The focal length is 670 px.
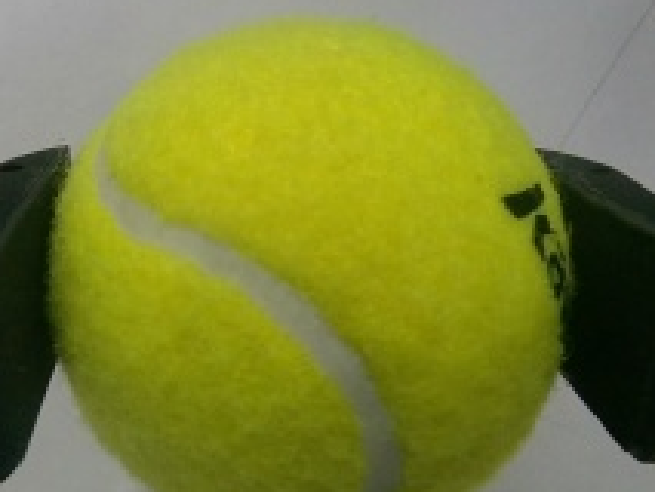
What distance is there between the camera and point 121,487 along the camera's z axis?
15.8 cm

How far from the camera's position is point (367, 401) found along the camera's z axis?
0.250 ft

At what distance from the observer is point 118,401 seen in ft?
0.266

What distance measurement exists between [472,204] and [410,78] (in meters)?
0.017

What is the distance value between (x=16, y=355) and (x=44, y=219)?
2.0 cm

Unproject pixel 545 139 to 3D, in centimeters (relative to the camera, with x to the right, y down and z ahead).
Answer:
(6.9, -3.4, 22.2)

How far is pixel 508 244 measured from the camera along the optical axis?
81 mm

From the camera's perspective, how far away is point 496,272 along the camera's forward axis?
7.9 centimetres

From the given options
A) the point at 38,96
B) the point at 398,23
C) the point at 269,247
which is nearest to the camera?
the point at 269,247

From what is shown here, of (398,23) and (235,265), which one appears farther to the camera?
(398,23)

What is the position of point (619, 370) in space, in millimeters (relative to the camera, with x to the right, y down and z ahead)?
(38, 16, 91)

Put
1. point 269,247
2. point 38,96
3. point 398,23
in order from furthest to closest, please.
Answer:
point 398,23 → point 38,96 → point 269,247

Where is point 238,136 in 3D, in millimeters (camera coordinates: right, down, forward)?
(-10, -12, 75)

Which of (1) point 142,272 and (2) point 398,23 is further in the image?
(2) point 398,23

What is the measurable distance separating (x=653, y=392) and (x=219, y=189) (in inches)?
2.29

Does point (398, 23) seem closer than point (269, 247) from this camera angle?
No

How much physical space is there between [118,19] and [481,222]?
0.179 meters

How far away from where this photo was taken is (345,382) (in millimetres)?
75

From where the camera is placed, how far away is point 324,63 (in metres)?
0.081

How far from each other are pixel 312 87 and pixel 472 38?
6.81 inches

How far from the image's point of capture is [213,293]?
7.3cm

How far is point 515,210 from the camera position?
83mm

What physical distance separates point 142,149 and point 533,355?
5.3 centimetres
